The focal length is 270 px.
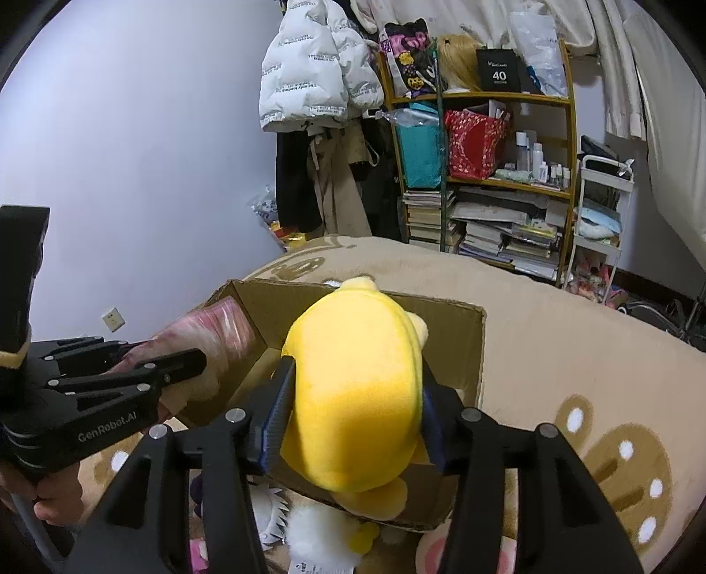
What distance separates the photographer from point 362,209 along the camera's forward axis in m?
1.126

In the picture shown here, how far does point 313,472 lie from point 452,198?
107.1 cm

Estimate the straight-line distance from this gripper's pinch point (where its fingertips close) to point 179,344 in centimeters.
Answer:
12.4

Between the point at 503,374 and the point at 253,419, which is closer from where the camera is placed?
the point at 253,419

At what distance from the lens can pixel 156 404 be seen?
0.299 ft

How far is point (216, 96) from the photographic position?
0.875 m

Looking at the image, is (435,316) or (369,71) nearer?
(435,316)

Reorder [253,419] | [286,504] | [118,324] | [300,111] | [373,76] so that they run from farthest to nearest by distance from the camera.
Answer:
[118,324], [373,76], [300,111], [286,504], [253,419]

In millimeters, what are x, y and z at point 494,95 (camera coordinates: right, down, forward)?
(462, -638, 618)

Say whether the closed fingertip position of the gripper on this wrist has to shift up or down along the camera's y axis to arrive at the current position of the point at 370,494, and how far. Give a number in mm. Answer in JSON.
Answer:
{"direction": "down", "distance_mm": 50}

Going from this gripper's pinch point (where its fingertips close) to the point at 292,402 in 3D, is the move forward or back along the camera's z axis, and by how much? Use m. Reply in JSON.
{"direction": "back", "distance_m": 0.036}

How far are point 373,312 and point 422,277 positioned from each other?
12.81 inches

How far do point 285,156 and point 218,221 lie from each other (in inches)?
16.73

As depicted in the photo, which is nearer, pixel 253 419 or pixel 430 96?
pixel 253 419

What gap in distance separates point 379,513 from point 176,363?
13.9cm

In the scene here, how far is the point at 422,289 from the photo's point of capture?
1.281 feet

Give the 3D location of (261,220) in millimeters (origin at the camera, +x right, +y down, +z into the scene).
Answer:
(-444, -356, 1259)

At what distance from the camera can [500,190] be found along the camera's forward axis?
851mm

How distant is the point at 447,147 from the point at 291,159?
0.604 metres

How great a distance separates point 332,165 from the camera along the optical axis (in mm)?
1038

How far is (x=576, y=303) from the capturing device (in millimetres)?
297

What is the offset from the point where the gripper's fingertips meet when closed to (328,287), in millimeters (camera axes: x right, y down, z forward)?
(-20, -41, 90)

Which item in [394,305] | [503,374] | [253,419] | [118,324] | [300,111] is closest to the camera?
[253,419]

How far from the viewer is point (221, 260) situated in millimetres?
1184

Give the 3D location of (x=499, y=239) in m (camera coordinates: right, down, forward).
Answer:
(0.563, -0.205, 0.918)

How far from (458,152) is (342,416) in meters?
0.982

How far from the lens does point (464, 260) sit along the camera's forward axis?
0.435 metres
